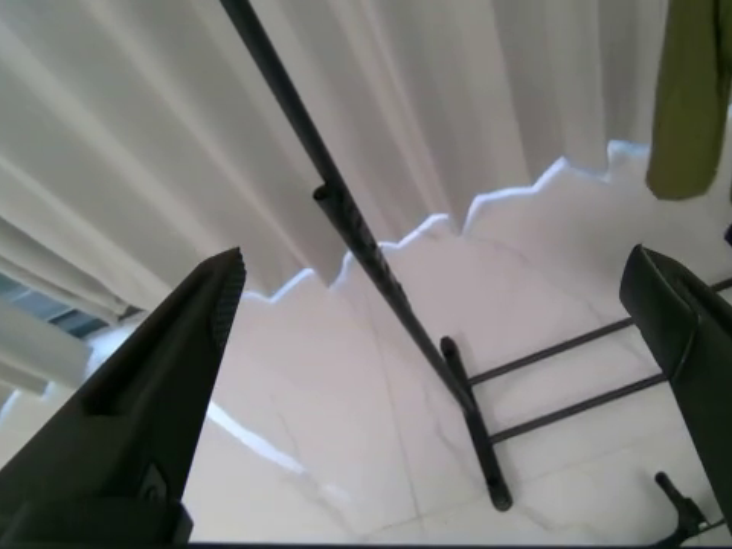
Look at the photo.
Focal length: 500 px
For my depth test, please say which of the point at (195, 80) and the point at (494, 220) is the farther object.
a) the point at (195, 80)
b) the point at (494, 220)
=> b
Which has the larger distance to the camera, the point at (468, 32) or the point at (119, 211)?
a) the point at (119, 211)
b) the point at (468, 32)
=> a
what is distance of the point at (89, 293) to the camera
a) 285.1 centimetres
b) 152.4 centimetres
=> b
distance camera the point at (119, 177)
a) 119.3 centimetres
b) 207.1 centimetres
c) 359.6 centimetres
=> a
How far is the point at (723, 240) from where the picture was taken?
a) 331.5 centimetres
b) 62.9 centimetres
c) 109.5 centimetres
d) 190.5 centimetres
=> c
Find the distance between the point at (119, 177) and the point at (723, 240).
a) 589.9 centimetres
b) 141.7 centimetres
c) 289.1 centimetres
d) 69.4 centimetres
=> b
